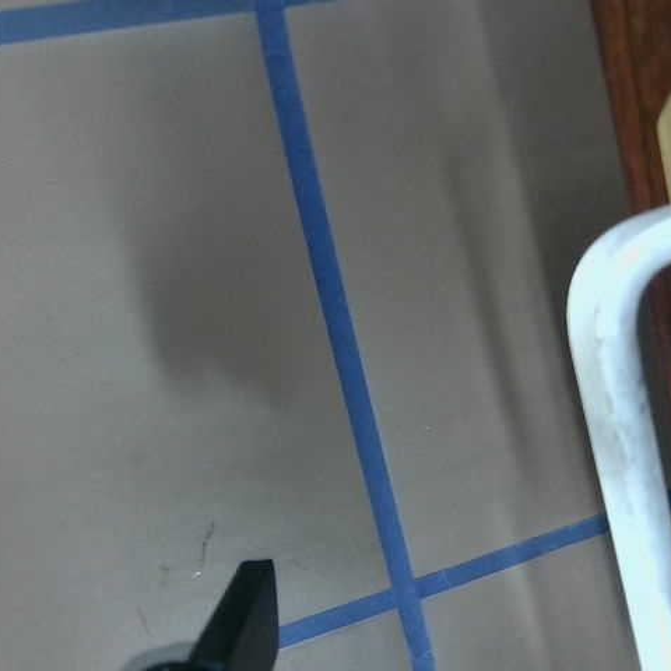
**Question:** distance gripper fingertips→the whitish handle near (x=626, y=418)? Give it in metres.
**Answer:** ~0.058 m

